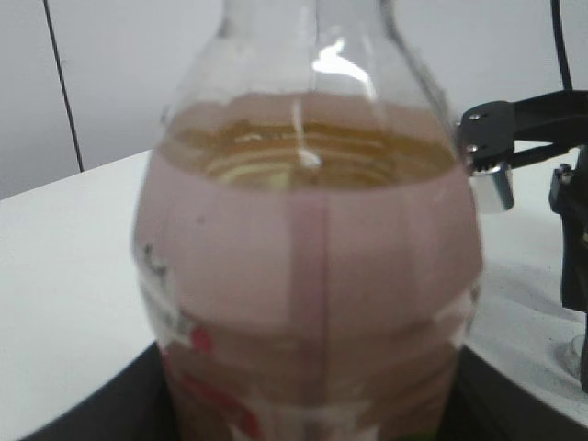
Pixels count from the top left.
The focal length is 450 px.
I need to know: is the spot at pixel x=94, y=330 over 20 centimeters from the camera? yep
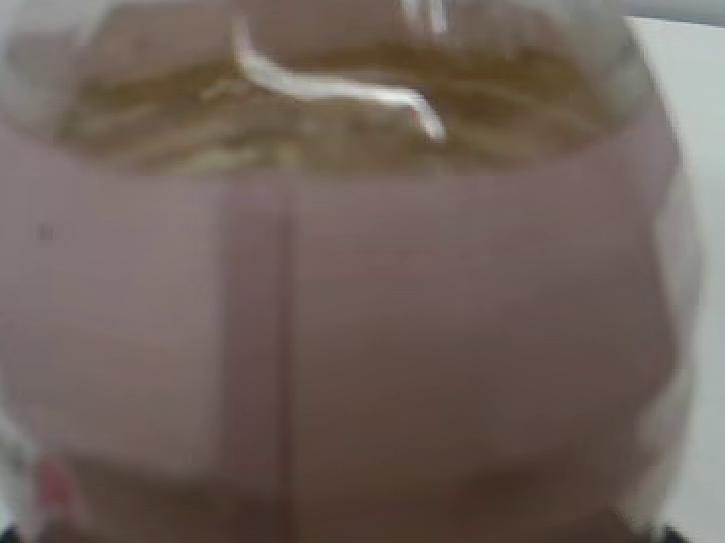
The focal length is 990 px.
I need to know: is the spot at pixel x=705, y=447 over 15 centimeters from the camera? yep
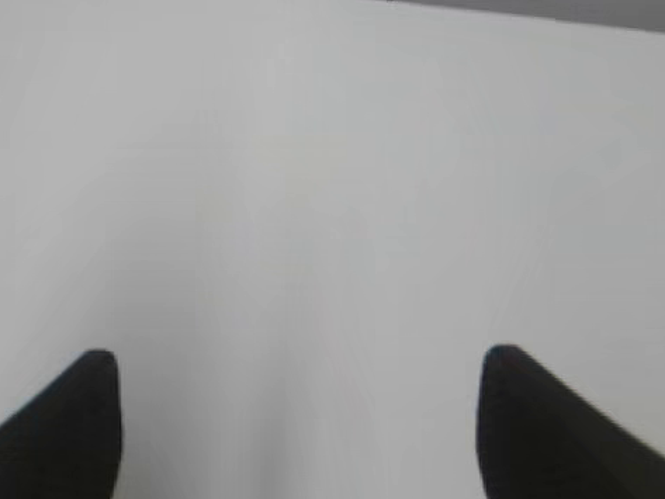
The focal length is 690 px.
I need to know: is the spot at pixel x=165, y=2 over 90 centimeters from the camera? nope
